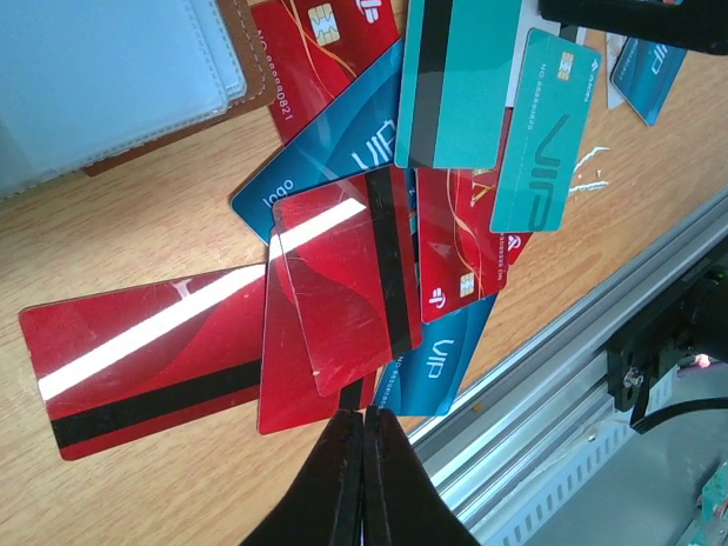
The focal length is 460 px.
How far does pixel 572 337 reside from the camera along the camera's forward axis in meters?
0.294

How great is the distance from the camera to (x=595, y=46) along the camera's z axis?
0.212 meters

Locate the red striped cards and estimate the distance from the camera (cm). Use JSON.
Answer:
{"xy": [340, 286], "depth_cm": 17.7}

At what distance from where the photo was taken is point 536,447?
0.299 meters

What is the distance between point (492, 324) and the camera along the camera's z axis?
0.779 ft

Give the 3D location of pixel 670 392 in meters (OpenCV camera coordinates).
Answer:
(0.255, 0.099, 0.382)

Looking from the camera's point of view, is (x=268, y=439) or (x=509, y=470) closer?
(x=268, y=439)

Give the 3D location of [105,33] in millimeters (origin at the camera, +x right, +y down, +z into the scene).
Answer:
(-61, -57, 107)

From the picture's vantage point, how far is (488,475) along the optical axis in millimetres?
280

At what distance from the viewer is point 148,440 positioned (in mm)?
157

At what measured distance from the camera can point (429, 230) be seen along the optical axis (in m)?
0.190

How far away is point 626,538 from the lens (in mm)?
437

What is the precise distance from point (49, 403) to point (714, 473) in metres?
0.647

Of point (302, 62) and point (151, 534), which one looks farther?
point (151, 534)

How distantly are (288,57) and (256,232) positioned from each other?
0.056 metres

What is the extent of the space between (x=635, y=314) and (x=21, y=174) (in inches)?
13.56

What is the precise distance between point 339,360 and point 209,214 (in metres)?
0.080

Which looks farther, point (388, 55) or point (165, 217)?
point (388, 55)
